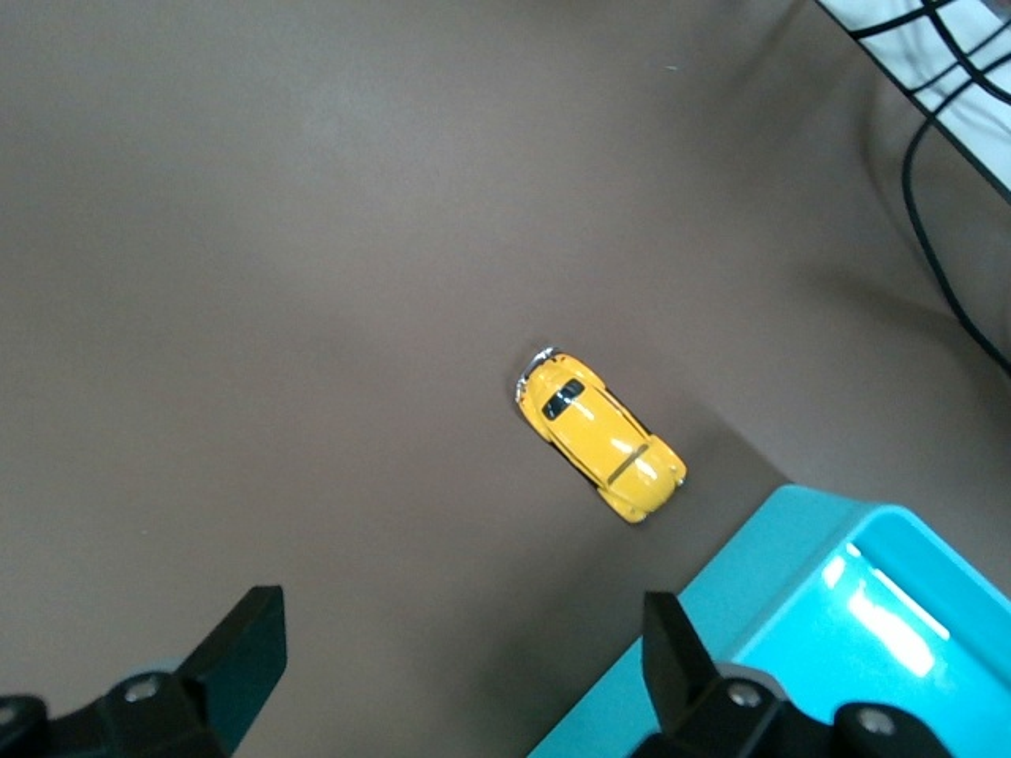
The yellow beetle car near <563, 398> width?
Roughly 4.2cm.

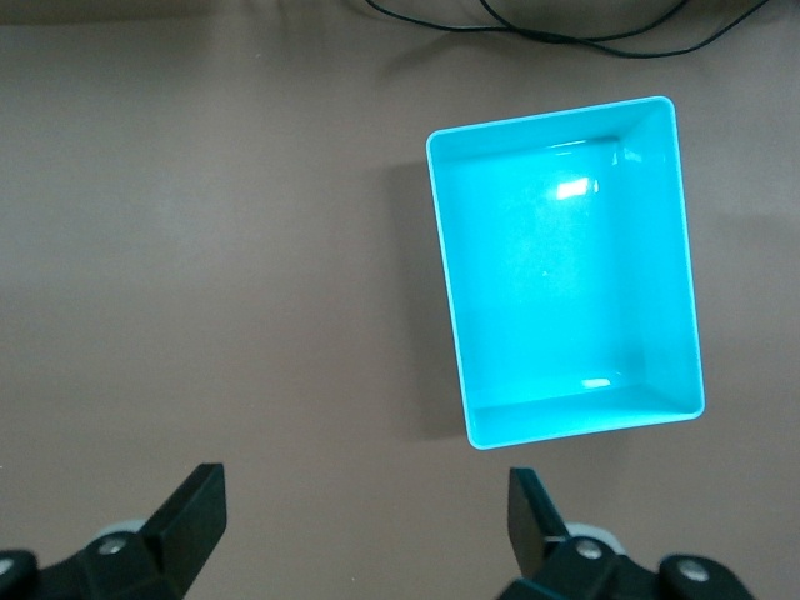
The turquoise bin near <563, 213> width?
Roughly 25.3cm.

